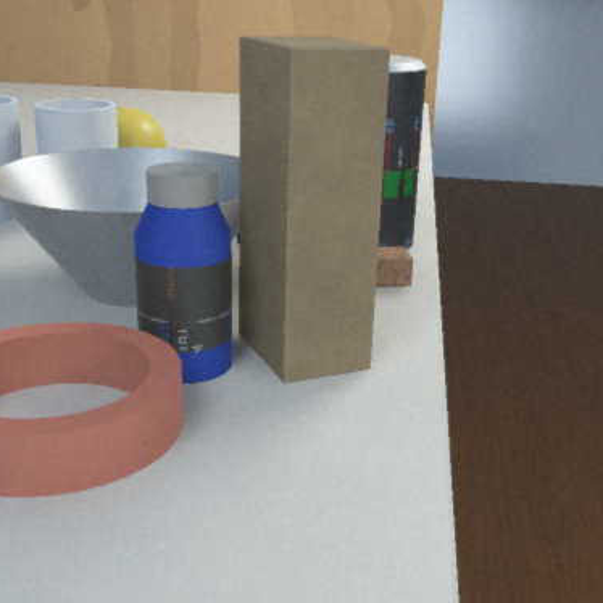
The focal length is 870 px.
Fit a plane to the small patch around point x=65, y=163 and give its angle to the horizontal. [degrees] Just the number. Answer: 55
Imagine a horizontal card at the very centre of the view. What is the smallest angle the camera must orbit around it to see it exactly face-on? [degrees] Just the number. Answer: 69
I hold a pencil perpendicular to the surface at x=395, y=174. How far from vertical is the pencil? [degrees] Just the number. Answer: 90
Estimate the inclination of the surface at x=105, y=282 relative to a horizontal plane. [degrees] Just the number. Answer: 53
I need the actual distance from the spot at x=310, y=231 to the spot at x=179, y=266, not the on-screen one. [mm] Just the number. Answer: 56
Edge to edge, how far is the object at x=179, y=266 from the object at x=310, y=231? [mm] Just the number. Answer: 13
